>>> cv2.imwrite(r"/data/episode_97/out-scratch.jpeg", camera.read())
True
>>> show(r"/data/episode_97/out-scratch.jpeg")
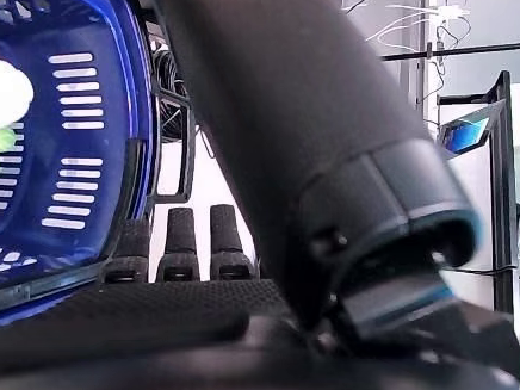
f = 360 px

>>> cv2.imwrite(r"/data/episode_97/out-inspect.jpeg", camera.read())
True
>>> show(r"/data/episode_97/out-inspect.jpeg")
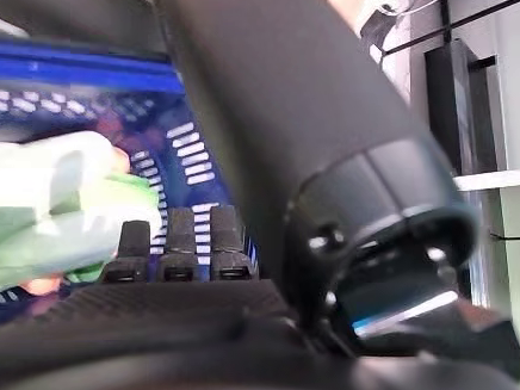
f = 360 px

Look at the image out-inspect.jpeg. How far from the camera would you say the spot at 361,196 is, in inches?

2.0

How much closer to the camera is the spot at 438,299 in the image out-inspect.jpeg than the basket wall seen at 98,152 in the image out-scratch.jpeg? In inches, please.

12.8

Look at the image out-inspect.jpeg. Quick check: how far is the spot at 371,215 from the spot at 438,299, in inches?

0.6

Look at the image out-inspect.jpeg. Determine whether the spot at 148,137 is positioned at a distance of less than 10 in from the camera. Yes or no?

No.

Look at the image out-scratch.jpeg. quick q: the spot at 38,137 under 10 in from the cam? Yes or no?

No.

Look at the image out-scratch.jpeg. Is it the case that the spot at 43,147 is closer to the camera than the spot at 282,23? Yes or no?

No.

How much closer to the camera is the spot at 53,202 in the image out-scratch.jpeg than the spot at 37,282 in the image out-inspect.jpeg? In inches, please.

2.4

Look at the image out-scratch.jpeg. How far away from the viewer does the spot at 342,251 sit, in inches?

2.2

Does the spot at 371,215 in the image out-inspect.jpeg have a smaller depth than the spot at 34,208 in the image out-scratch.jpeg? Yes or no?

Yes.

